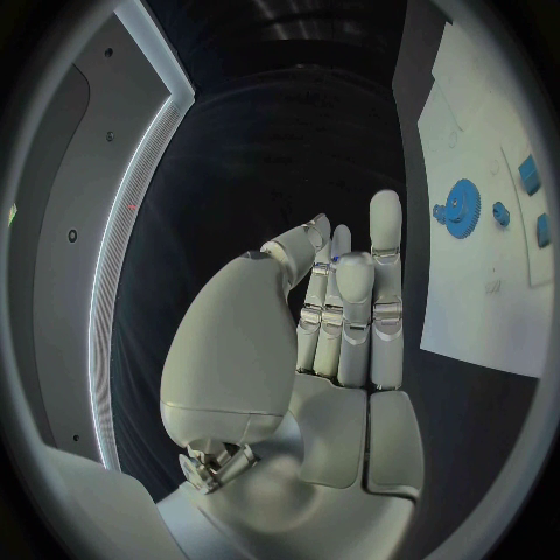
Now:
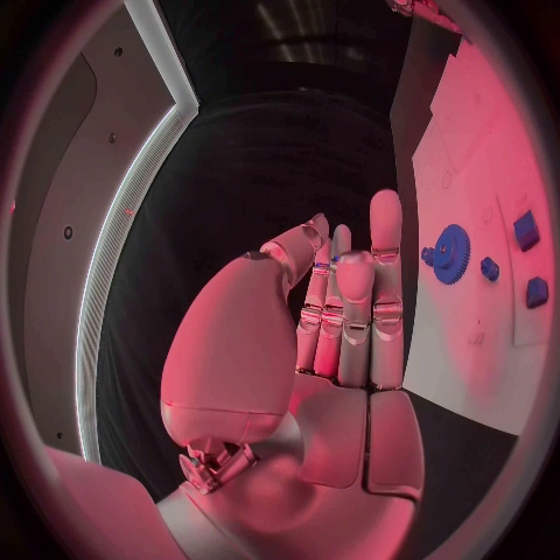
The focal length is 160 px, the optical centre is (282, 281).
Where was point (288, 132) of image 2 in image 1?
[288, 110]
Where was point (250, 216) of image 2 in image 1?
[255, 195]
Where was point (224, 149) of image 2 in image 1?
[224, 133]
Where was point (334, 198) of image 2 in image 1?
[339, 171]
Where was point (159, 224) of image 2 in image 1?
[163, 215]
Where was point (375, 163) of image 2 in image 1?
[378, 135]
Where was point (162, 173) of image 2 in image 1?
[162, 165]
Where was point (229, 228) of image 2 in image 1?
[234, 209]
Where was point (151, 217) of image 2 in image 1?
[154, 209]
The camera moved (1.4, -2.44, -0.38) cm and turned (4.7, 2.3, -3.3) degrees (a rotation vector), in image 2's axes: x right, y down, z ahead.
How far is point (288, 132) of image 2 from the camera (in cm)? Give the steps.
Same point in image 1: (288, 110)
Lens distortion: too large to triangulate
Estimated depth ≈ 77.6 cm
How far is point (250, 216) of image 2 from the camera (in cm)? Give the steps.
Same point in image 1: (255, 195)
Lens distortion: too large to triangulate
Estimated depth ≈ 69.8 cm
